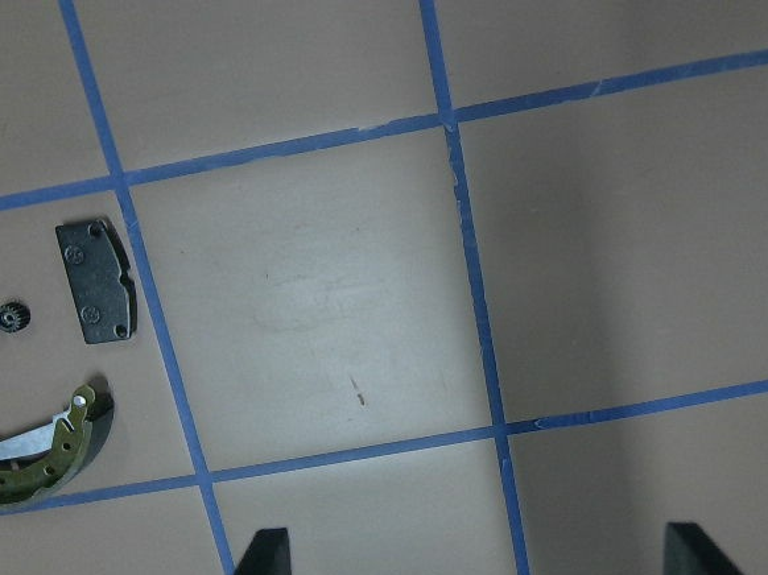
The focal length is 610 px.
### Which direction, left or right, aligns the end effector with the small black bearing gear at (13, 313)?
Left

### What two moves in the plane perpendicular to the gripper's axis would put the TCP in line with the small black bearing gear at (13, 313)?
Left 32.2 cm, then up 3.0 cm

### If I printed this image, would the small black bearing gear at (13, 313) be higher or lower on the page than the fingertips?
Higher

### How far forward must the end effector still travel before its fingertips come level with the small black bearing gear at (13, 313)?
30.1 cm

